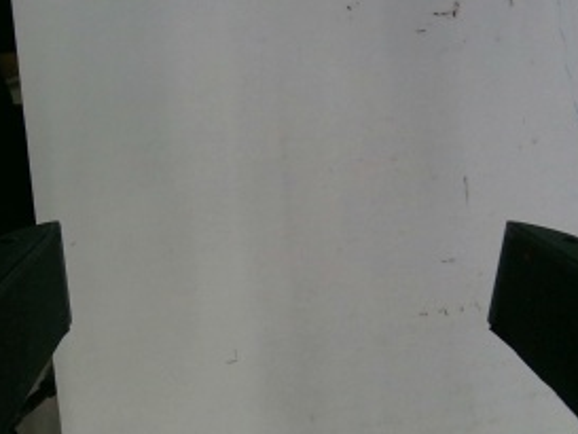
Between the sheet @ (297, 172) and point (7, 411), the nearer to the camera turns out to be point (7, 411).
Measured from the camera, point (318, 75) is 25.5 centimeters away.
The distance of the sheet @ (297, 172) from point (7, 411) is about 20.0 centimeters.
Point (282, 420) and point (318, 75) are 19.0 centimeters apart.
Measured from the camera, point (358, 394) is 25.6 centimeters away.
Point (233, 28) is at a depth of 25.1 centimeters.
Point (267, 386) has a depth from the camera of 25.3 centimeters.
